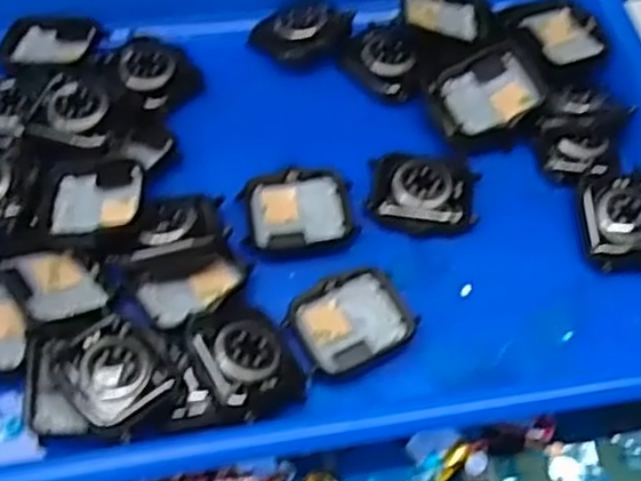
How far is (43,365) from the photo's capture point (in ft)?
0.948

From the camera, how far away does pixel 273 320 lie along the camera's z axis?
31.3cm

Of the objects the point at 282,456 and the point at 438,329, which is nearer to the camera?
the point at 282,456

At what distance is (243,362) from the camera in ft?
0.946

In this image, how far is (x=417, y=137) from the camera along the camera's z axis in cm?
35.8

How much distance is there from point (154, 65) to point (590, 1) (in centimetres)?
21.2

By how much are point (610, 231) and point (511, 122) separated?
0.206ft

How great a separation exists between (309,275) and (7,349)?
11.7 centimetres

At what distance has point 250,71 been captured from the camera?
1.236 ft

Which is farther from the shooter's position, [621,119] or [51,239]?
[621,119]

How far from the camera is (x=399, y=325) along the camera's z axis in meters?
0.313

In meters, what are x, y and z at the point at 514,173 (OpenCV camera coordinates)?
(0.084, -0.029, 0.352)

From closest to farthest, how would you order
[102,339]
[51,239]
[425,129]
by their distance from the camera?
1. [102,339]
2. [51,239]
3. [425,129]

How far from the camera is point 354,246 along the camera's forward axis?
0.333 metres

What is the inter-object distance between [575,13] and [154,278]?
0.778 feet

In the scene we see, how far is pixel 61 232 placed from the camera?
1.044ft

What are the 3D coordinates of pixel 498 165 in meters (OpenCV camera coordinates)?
(0.077, -0.032, 0.353)

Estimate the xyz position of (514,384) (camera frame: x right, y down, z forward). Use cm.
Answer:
(7.4, 5.5, 30.8)

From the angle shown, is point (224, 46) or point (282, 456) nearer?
point (282, 456)

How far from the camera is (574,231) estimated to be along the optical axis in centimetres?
34.0

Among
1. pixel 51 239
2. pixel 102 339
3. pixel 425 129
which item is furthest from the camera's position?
pixel 425 129

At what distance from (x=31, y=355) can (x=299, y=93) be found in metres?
0.165

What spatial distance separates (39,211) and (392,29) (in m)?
0.184
